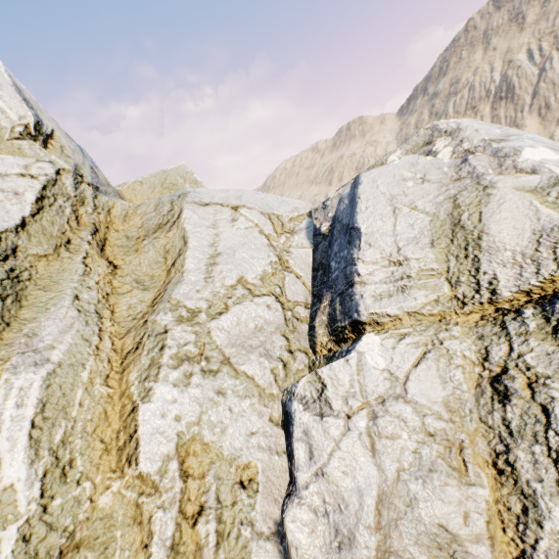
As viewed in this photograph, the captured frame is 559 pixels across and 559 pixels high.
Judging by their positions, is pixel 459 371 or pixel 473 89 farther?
pixel 473 89

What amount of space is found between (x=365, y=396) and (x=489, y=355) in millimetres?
1532

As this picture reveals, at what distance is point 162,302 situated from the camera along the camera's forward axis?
206 inches

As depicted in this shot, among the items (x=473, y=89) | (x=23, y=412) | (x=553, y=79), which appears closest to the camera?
(x=23, y=412)

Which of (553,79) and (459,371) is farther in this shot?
(553,79)

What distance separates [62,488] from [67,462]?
24 cm

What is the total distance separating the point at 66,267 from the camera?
17.6ft

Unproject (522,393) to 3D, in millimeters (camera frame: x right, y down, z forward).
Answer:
(2617, 1225, 3249)

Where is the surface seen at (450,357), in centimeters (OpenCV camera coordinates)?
(212, 97, 377)

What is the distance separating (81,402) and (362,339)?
3.70 m

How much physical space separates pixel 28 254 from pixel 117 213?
2197 mm

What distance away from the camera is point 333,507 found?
3361mm

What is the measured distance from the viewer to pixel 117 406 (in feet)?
13.8

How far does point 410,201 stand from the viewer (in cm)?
517

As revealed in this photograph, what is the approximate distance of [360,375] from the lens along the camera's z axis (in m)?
4.00

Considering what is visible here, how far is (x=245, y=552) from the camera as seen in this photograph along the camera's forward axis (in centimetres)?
334

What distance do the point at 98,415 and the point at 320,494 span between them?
2.90 m

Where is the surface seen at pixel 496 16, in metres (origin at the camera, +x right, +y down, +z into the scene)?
(47.38, -57.16, 68.86)

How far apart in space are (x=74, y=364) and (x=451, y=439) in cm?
465

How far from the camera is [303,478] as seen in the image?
370 cm

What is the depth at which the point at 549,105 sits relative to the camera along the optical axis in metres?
46.2

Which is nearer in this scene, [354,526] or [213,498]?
[354,526]

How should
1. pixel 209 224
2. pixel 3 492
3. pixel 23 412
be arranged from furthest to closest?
pixel 209 224 → pixel 23 412 → pixel 3 492
